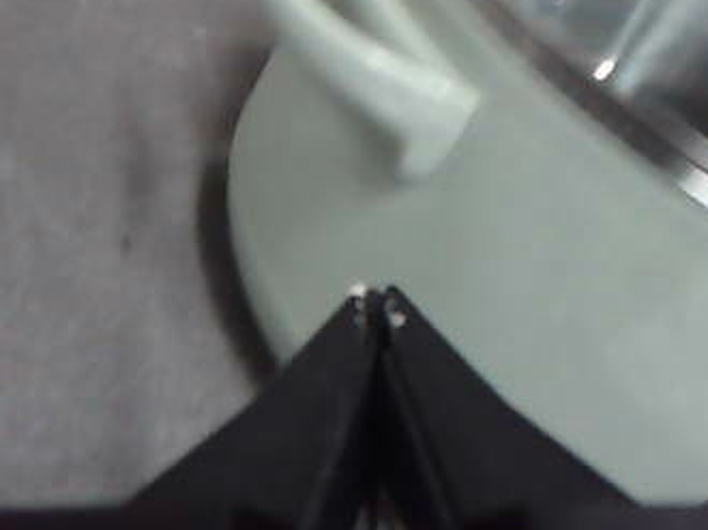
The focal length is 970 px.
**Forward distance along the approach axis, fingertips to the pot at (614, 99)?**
It's 7.0 centimetres.

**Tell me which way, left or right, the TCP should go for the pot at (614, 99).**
Right!

